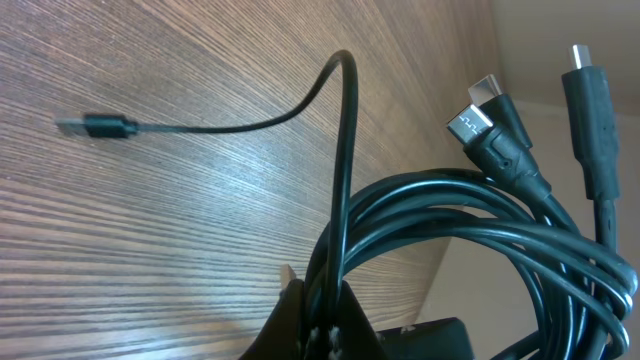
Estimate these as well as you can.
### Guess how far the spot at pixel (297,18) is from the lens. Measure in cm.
28.2

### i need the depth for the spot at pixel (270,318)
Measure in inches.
2.7

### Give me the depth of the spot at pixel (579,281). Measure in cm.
10.6

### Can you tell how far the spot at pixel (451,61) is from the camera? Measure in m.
0.542

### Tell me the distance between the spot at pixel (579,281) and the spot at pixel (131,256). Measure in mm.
260

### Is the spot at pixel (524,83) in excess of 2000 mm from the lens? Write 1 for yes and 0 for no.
0

